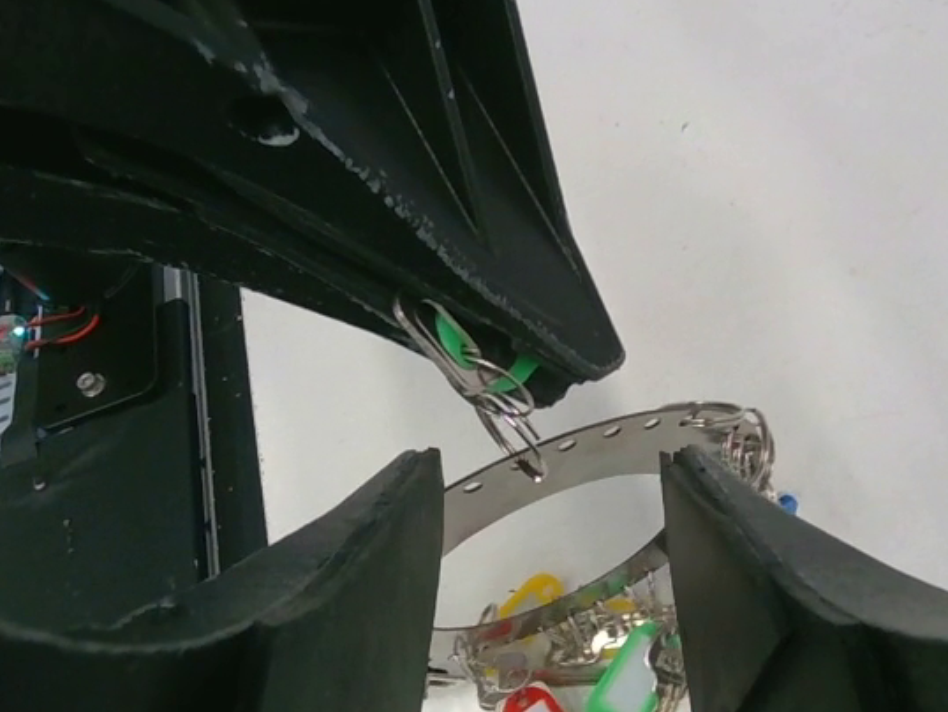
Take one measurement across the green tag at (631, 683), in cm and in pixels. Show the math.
Real span ≈ 2.3 cm
Edges: (607, 669), (657, 699)
Span in the image = sqrt((657 - 607)^2 + (699 - 669)^2) = 58 px
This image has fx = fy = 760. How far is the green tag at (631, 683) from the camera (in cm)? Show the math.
Distance from the camera = focal length * real span / span in the image = 760 * 2.3 / 58 = 30.1 cm
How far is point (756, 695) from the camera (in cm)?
8.2
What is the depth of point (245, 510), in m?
0.367
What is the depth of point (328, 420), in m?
0.382
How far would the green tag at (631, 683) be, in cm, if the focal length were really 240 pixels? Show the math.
Distance from the camera = focal length * real span / span in the image = 240 * 2.3 / 58 = 9.5 cm
